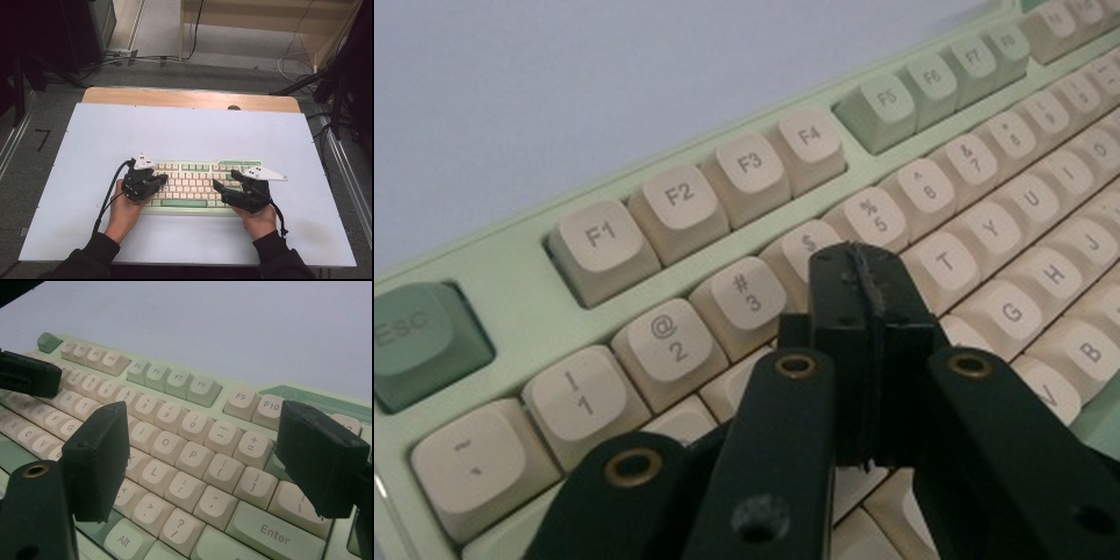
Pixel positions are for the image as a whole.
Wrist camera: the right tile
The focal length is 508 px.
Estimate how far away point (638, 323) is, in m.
0.099
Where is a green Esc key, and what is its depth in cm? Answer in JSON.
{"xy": [412, 339], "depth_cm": 8.8}
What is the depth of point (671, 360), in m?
0.098
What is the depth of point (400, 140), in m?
0.151
